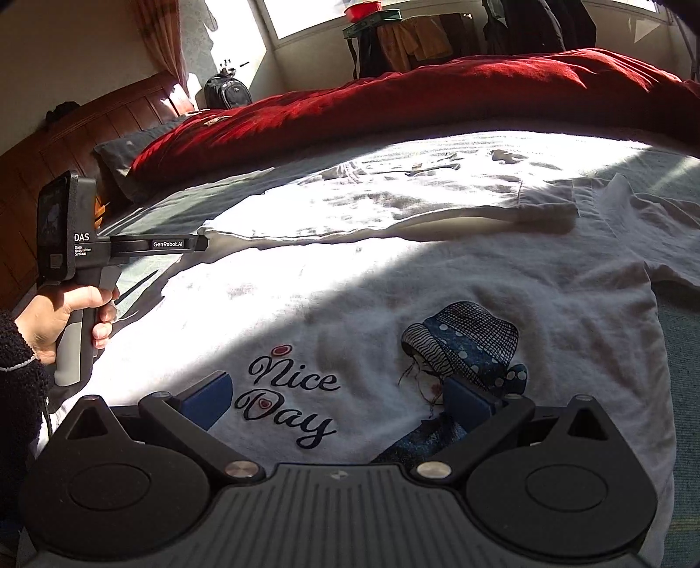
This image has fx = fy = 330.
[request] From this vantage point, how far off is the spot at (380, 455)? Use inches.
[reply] 5.1 inches.
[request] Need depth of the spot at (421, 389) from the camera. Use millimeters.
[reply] 148 millimeters.
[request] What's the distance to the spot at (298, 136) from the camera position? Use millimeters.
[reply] 676 millimeters.
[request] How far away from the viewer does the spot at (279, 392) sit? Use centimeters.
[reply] 17.5 centimeters.
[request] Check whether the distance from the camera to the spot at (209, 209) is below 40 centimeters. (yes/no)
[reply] No.
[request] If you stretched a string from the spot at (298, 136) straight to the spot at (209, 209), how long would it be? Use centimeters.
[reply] 28.2 centimeters.
